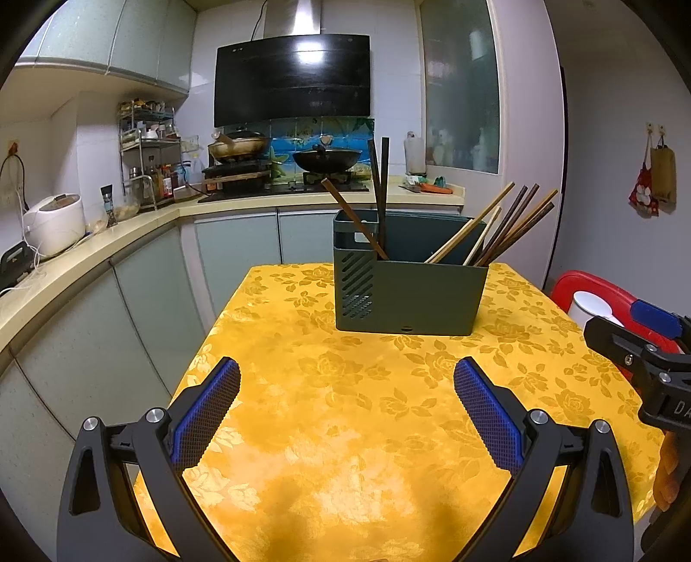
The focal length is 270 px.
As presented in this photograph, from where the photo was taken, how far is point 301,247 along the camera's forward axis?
1047 mm

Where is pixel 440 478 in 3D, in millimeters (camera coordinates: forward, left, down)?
(183, -86, 172)

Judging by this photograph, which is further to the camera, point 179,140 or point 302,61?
point 179,140

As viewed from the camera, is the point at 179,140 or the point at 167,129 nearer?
the point at 167,129

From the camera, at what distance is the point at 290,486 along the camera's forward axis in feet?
0.594

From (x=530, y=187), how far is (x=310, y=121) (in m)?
1.175

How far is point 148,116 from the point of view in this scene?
2.855ft

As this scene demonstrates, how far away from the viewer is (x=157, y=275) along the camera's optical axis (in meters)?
0.806

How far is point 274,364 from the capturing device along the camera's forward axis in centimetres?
32.7

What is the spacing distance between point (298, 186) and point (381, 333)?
0.995 m

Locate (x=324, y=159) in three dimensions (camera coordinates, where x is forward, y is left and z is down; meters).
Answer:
(1.030, 0.084, -0.537)

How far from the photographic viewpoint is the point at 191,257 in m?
1.022

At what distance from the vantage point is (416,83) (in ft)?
3.954

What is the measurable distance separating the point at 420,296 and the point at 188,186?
50.60 inches

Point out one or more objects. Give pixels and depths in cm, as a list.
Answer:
- yellow floral tablecloth [328,389]: 29.1 cm

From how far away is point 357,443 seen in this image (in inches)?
8.86

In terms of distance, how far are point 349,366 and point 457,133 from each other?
3.727 feet

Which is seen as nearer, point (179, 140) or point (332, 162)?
point (332, 162)
